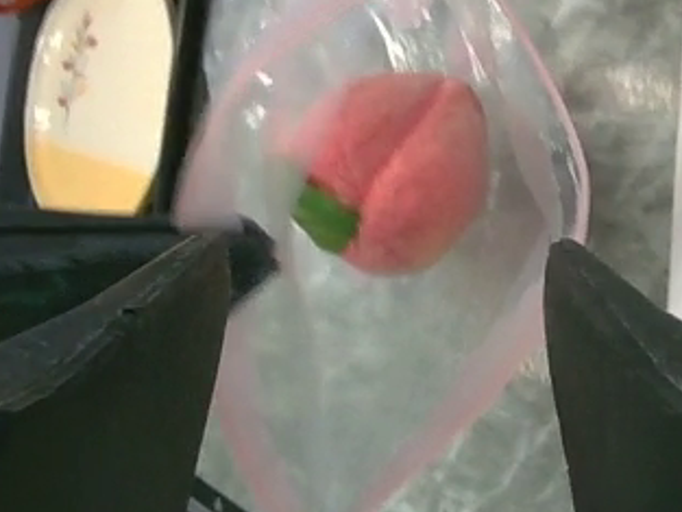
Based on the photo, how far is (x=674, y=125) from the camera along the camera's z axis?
12.31 inches

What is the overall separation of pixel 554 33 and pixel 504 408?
16.1cm

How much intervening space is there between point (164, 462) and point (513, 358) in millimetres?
121

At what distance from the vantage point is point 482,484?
14.95 inches

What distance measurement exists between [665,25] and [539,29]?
0.193ft

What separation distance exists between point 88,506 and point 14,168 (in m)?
0.651

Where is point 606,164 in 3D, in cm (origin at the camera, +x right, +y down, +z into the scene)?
(10.7, -3.7, 33.4)

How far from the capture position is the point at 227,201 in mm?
215

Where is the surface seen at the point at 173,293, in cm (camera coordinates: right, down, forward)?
(-2.2, 0.5, 11.9)

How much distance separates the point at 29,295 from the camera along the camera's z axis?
0.667 ft

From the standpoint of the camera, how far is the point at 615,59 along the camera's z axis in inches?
13.01

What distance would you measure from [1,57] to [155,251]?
614mm

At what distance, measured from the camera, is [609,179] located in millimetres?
334

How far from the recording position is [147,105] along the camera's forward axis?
0.569 m

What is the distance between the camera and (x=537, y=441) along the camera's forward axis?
14.15 inches

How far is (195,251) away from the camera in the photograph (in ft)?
0.449

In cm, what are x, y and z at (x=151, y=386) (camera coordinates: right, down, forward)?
(-2.3, 1.6, 11.1)

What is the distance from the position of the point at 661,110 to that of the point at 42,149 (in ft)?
1.629
